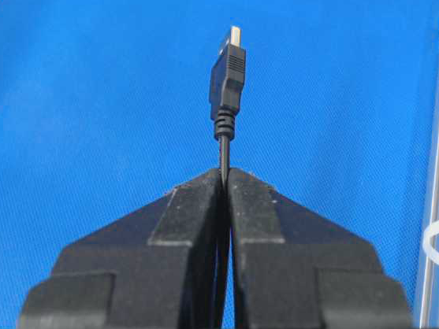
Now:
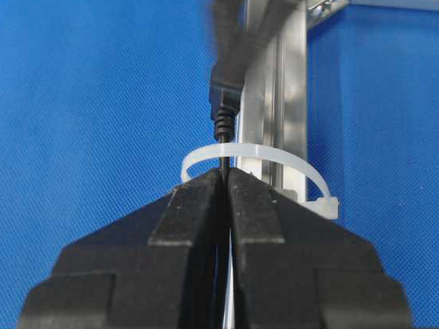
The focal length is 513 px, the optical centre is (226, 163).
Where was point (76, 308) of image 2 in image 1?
on the gripper
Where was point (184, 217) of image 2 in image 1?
on the gripper
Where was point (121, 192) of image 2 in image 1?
hidden
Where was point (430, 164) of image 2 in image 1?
out of view
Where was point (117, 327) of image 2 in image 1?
on the gripper
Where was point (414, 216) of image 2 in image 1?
out of view
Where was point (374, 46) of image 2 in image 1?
out of view
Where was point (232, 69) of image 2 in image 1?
moved
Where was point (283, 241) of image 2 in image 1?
on the gripper
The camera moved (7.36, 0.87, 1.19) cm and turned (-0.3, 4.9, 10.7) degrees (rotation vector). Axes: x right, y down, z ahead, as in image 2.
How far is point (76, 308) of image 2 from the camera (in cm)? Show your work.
In image 1: it moves with the camera, so can't triangulate
Estimated depth ≈ 7.7 cm
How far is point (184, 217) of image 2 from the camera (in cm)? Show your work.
In image 1: it moves with the camera, so can't triangulate
Estimated depth ≈ 10.9 cm
